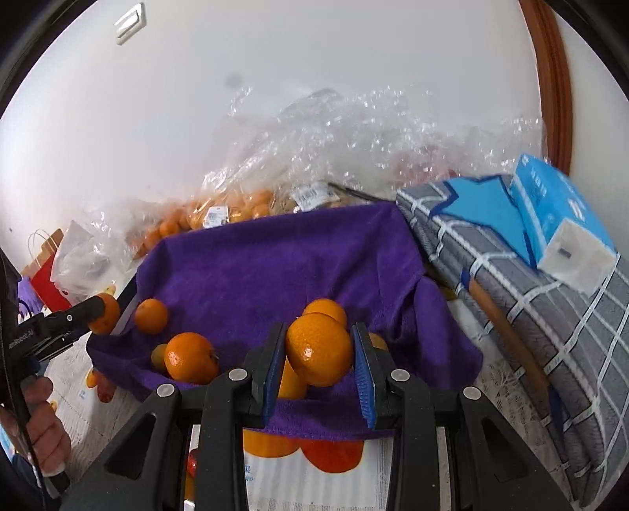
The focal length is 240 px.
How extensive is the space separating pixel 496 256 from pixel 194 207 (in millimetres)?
448

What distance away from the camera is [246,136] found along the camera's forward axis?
0.359 meters

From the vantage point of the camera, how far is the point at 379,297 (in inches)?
7.46

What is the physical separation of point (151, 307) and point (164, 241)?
0.466ft

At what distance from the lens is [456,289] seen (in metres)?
0.176

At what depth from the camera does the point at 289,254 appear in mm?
266

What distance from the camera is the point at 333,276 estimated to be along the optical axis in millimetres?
216

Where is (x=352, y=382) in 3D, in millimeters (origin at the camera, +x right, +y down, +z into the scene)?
(22, 74, 143)

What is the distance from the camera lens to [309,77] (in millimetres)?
302

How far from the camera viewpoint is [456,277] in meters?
0.172

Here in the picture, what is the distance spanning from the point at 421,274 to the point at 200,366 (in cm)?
16.6

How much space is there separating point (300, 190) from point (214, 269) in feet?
0.498

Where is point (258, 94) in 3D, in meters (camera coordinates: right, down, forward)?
(-0.102, -0.293, 0.323)

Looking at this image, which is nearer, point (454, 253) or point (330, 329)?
point (330, 329)

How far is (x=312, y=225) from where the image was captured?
0.268 m

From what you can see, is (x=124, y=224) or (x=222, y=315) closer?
(x=222, y=315)

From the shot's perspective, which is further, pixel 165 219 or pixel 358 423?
pixel 165 219

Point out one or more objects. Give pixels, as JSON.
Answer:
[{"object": "grey checked folded cloth", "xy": [531, 307]}, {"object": "red paper bag", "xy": [45, 275]}, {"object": "blue box", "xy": [558, 224]}]
